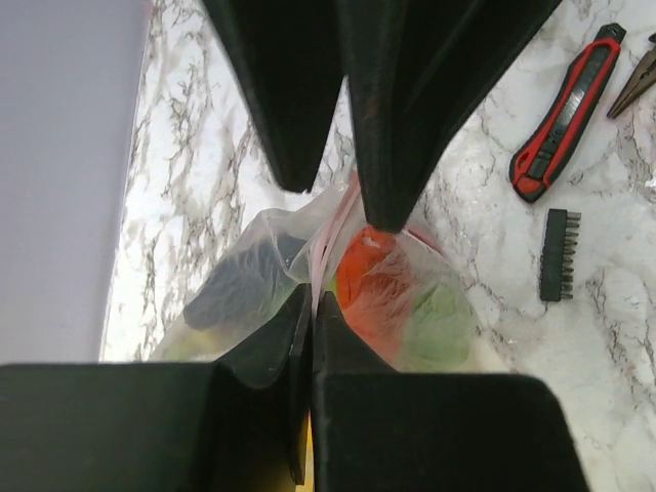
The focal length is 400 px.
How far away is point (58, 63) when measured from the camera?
0.531m

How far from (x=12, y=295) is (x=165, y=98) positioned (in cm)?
33.3

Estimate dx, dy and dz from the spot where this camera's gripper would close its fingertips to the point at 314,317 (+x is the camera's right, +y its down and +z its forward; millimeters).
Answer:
(2, 0, -35)

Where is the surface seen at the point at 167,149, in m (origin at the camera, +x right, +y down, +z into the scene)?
(-0.234, -0.146, 0.574)

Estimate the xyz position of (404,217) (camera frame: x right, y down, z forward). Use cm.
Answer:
(2.0, -0.9, 10.9)

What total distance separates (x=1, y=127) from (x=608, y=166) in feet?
2.107

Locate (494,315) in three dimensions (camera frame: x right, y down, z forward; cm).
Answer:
(14.3, 5.6, 34.9)

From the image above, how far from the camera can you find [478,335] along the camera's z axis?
352mm

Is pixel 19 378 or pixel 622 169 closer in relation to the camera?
pixel 19 378

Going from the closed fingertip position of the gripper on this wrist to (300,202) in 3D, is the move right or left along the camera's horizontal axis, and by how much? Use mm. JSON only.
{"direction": "left", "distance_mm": 28}

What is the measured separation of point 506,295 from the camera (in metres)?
0.347

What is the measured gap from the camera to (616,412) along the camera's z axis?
301 mm

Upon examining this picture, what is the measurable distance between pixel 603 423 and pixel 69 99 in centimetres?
70.2

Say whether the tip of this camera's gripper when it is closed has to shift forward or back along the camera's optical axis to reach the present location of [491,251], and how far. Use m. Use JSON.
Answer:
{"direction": "forward", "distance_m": 0.209}

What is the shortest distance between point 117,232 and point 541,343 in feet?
1.870

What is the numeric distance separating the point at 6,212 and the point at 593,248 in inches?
24.57

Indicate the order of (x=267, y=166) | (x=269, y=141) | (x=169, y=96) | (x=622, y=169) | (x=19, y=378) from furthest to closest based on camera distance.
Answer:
1. (x=169, y=96)
2. (x=267, y=166)
3. (x=622, y=169)
4. (x=269, y=141)
5. (x=19, y=378)

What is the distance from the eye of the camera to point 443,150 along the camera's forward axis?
0.110 metres

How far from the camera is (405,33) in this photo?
0.079 metres

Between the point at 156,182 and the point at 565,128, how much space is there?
0.507m

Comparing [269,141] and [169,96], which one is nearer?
[269,141]

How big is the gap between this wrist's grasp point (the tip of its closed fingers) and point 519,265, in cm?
26.1

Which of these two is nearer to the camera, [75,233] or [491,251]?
[491,251]

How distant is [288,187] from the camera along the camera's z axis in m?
0.131

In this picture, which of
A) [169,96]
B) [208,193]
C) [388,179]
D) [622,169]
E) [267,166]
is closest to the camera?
[388,179]

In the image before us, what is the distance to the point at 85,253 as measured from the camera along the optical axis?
1.848 ft

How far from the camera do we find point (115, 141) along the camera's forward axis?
604 millimetres
